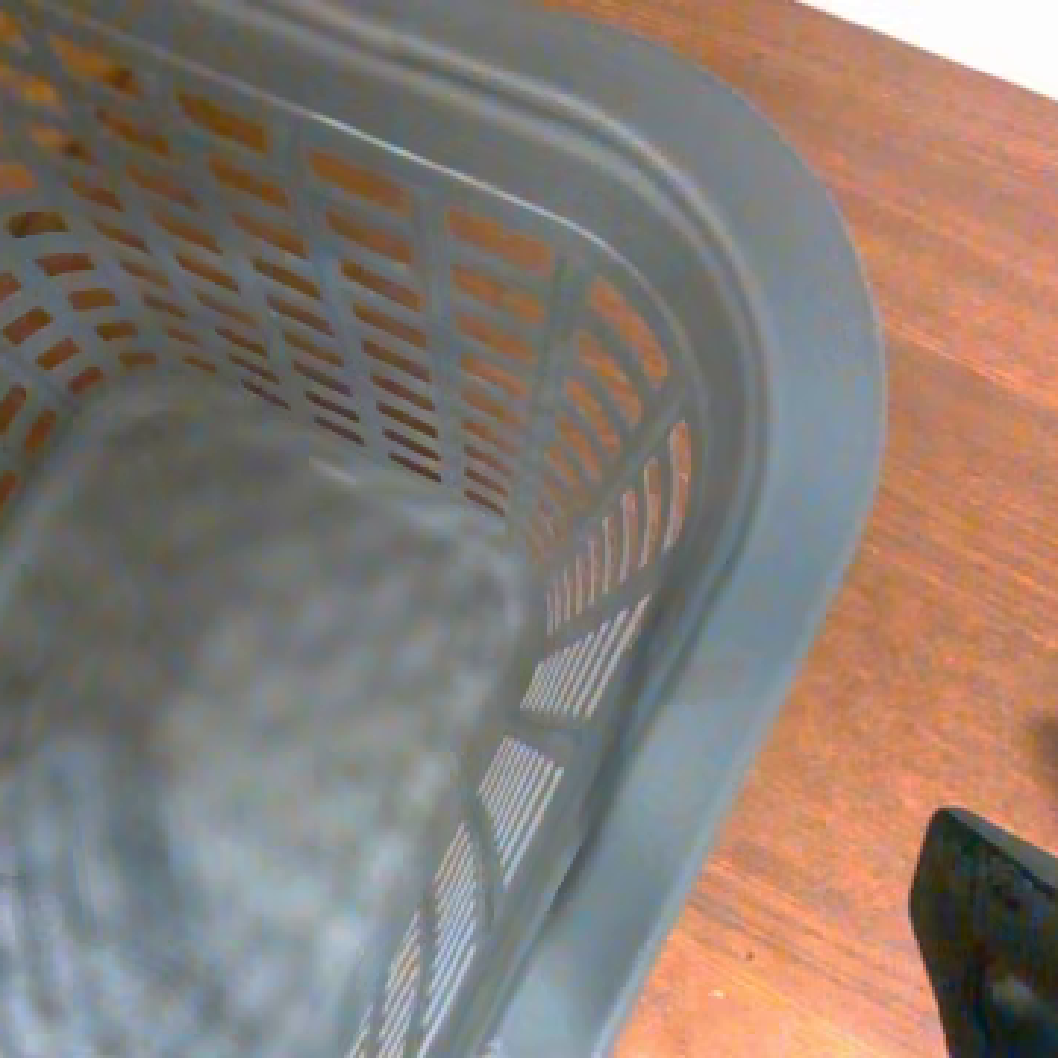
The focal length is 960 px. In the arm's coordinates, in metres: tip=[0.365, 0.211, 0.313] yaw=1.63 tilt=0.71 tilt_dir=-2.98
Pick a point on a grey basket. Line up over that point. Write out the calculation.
Grey basket: pixel (1, 195)
Going straight down, the gripper lands at: (515, 797)
Offset right in the image ≈ -0.166 m
Offset up in the image ≈ 0.195 m
Image right, in the arm's axes = (cos(yaw), sin(yaw)) = (cos(1.63), sin(1.63)) = (-0.059, 0.998)
Image up, in the arm's axes = (-sin(yaw), cos(yaw)) = (-0.998, -0.059)
Move = offset right * image right + offset up * image up = -0.166 * (-0.059, 0.998) + 0.195 * (-0.998, -0.059) = (-0.185, -0.177) m
Target = tip + move = (0.365, 0.211) + (-0.185, -0.177) = (0.180, 0.034) m
Distance to move = sqrt((-0.185)^2 + (-0.177)^2) = 0.256 m
Already lined up (within 0.02 m)? 0.256 >= 0.02, so no
